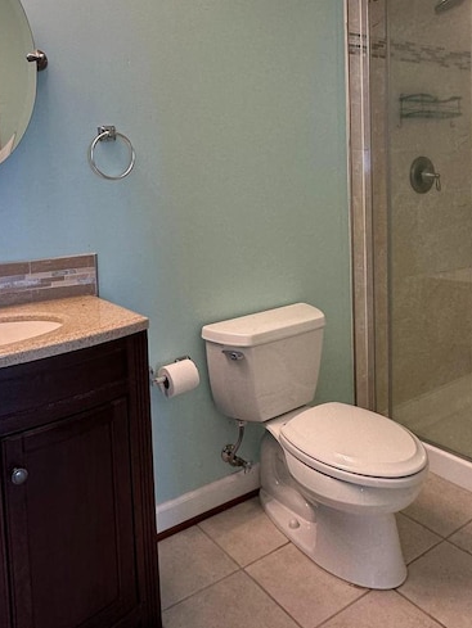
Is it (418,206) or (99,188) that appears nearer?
(99,188)

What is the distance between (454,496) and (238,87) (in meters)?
1.79

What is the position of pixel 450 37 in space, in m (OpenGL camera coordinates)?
(0.93, 1.20, -2.19)

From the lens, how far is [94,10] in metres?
1.55

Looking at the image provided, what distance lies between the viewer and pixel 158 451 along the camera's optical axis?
1.99 m

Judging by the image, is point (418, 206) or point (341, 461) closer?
point (341, 461)

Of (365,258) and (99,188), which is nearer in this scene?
(99,188)

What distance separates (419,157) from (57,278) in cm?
166

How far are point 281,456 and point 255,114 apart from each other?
1.29m

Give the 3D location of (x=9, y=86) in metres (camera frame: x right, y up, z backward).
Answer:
(-0.65, 0.65, -1.46)

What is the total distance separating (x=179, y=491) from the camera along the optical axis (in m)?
2.08

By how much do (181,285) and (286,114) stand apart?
795 mm

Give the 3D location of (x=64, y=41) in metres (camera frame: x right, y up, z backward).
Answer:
(-0.52, 0.82, -1.52)

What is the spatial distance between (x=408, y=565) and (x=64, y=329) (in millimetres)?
1364

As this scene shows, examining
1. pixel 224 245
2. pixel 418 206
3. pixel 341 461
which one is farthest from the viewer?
pixel 418 206

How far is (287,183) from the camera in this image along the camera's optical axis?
2.11 metres

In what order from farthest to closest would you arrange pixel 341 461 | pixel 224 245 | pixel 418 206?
1. pixel 418 206
2. pixel 224 245
3. pixel 341 461

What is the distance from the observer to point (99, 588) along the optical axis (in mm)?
1444

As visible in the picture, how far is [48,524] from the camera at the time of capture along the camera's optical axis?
1.31 meters

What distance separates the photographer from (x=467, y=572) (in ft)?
6.11

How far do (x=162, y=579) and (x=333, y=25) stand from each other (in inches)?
84.6

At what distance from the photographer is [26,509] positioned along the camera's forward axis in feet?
4.18

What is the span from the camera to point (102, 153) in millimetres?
1662
